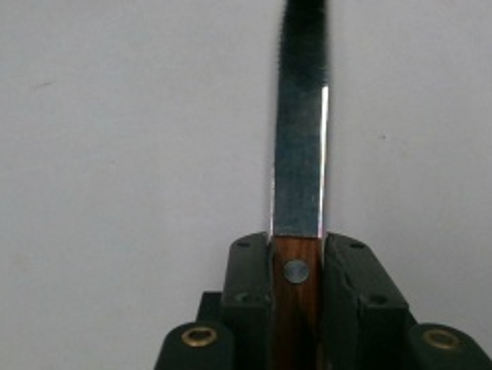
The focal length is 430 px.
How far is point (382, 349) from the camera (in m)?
0.069
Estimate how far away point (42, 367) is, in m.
0.105
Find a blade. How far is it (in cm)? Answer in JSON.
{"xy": [303, 84], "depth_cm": 11.1}
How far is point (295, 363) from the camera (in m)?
0.082
